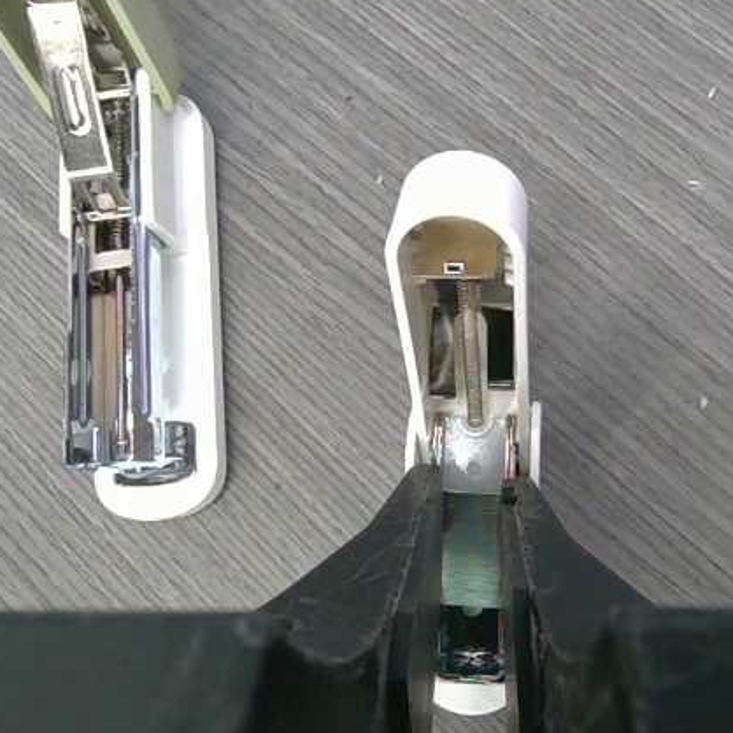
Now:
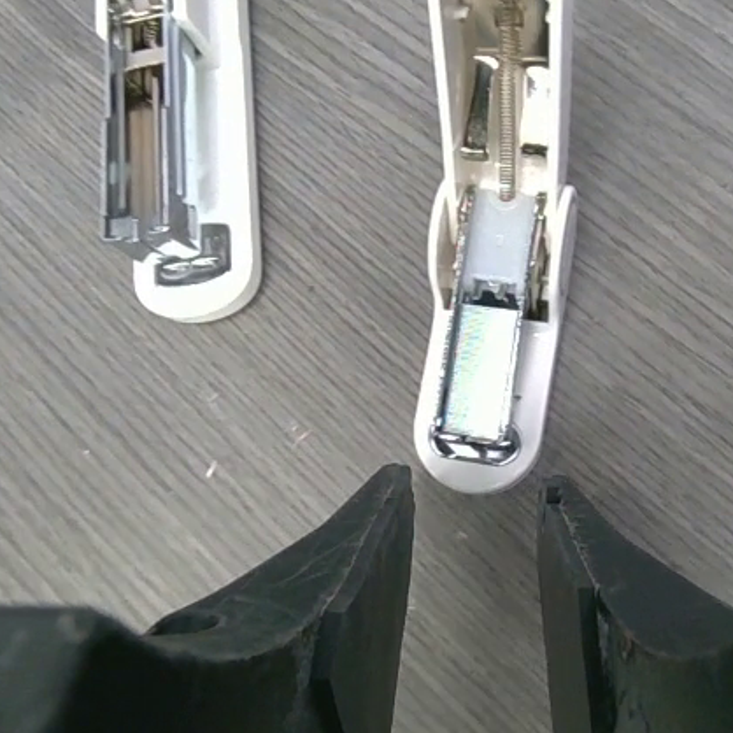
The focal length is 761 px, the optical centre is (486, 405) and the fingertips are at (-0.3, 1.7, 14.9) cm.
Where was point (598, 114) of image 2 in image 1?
[568, 319]
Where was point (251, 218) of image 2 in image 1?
[216, 417]
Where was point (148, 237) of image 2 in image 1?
[109, 448]
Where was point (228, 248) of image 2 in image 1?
[193, 448]
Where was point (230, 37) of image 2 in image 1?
[197, 226]
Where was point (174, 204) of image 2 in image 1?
[138, 408]
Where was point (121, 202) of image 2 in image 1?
[82, 405]
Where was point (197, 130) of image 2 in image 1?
[162, 320]
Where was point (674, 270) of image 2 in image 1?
[639, 487]
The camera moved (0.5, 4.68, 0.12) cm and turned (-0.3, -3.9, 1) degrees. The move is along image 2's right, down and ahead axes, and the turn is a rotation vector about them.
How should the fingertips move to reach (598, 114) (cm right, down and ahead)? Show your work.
In image 1: (568, 319)
Lens distortion: small
With the camera's turn undone = (568, 319) rotated by (0.3, 3.9, -1) degrees = (619, 312)
Shift in y = 312 - 114 = 198 px
Pixels from centre = 312 - 405 = -93 px
Depth = (focal length · move down - pixels from centre · move ahead) / shift = (761 · 4.68 - (-93) · 0.12) / 198 = (3561.48 - (-11.16)) / 198 = 3572.64 / 198 = 18.0 cm
Right of the camera = (x - centre x) · depth / focal length = (598 - 486) · 18.0 / 761 = 2.6 cm
Down from the camera = (y - centre y) · depth / focal length = (114 - 405) · 18.0 / 761 = -6.9 cm
From the fingertips = (right, down, depth) - fingertips = (2.6, -6.9, 18.0) - (-0.3, 1.7, 14.9) = (2.9, -8.6, 3.1) cm
Would the fingertips close on that exact spot? no
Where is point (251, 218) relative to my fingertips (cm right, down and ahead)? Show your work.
In image 1: (216, 417)
Lens distortion: small
With the camera's turn undone = (216, 417) rotated by (0.3, 3.9, -1) degrees = (273, 417)
Shift in y = 417 - 218 = 199 px
Pixels from centre = 417 - 405 = 12 px
Depth = (focal length · move down - pixels from centre · move ahead) / shift = (761 · 4.68 - 12 · 0.12) / 199 = (3561.48 - 1.44) / 199 = 3560.04 / 199 = 17.9 cm
Right of the camera = (x - centre x) · depth / focal length = (251 - 486) · 17.9 / 761 = -5.5 cm
Down from the camera = (y - centre y) · depth / focal length = (218 - 405) · 17.9 / 761 = -4.4 cm
From the fingertips = (right, down, depth) - fingertips = (-5.5, -4.4, 17.9) - (-0.3, 1.7, 14.9) = (-5.2, -6.1, 3.0) cm
Would the fingertips close on that exact spot? no
